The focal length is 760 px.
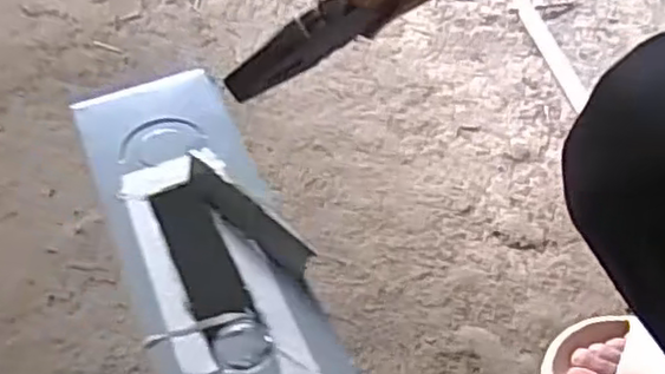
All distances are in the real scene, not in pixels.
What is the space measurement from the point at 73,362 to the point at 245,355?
1.273ft

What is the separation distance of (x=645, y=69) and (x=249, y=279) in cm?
20.5

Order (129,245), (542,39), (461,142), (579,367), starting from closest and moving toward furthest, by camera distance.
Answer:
(129,245)
(579,367)
(461,142)
(542,39)

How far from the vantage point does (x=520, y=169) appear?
803 millimetres

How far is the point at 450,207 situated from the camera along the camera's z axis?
2.548ft

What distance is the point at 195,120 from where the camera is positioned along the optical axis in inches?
17.36

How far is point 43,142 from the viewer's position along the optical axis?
2.764ft

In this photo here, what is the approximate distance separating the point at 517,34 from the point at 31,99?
560 mm

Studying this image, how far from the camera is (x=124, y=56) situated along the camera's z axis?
922 mm

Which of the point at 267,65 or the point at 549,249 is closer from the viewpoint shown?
the point at 267,65

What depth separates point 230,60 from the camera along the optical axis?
91.8cm

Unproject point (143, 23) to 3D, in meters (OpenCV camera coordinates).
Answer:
(-0.220, -0.193, 0.959)

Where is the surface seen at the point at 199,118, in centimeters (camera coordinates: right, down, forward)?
(-7.2, -3.7, 44.2)

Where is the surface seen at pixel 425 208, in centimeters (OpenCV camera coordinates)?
(9.7, 2.2, 77.6)

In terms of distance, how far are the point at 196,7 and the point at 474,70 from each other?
348 mm

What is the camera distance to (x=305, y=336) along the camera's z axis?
1.147 feet

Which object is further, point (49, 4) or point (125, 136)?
point (49, 4)

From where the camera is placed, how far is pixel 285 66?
375 millimetres

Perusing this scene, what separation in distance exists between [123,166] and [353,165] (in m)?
0.41

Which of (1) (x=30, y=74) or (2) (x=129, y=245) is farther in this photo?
(1) (x=30, y=74)

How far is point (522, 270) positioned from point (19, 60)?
1.998 feet

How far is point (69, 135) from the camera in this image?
842 millimetres

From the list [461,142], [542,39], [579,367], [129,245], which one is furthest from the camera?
[542,39]
